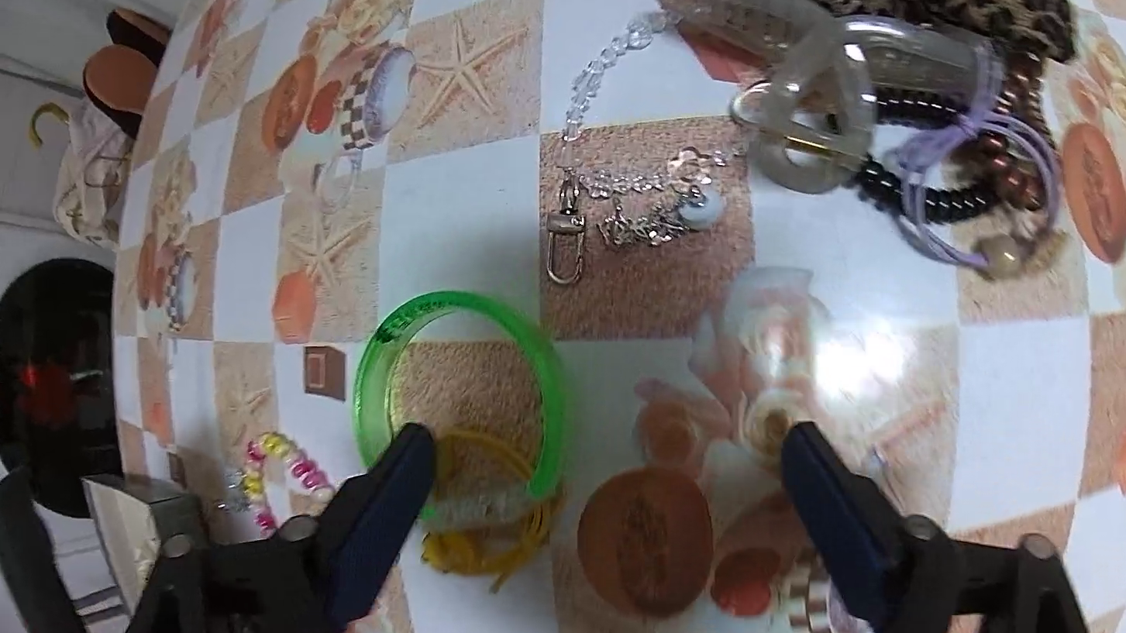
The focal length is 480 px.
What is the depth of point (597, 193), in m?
0.14
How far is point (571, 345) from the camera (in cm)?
14.2
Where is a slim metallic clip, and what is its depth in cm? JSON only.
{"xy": [562, 225], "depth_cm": 14.4}
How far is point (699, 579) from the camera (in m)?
0.13
